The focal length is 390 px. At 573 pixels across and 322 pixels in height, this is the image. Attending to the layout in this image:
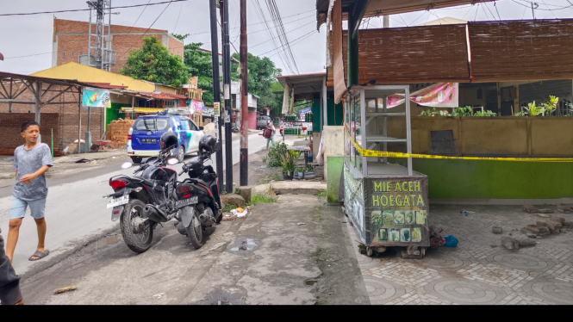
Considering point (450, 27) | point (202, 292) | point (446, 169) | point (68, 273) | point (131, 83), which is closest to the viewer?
point (202, 292)

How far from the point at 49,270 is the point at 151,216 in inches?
50.0

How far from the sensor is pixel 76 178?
11211 millimetres

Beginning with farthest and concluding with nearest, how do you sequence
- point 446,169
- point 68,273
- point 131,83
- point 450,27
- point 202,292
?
1. point 131,83
2. point 446,169
3. point 450,27
4. point 68,273
5. point 202,292

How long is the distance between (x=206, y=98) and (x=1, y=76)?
2806 cm

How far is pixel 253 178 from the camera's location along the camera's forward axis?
11.8m

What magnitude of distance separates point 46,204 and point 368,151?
6.69m

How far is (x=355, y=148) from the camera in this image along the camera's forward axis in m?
5.45

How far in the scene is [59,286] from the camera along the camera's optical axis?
405cm

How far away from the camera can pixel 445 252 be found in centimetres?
472

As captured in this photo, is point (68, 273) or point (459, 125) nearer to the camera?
point (68, 273)

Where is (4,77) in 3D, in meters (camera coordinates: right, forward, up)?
(-10.53, 14.44, 3.14)

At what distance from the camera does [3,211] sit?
24.1 feet

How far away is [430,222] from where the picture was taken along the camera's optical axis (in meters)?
6.16

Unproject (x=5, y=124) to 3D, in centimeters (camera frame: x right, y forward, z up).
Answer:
(-1330, 1828, 173)

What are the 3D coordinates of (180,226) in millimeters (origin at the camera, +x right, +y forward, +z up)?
(-1391, 5070, -865)

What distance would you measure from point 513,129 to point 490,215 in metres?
1.79

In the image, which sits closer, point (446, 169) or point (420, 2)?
point (420, 2)

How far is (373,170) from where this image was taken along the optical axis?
17.7 ft

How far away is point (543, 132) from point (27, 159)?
825 centimetres

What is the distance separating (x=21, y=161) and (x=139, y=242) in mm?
1691

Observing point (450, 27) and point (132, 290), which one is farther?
point (450, 27)

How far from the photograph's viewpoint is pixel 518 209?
6871 mm
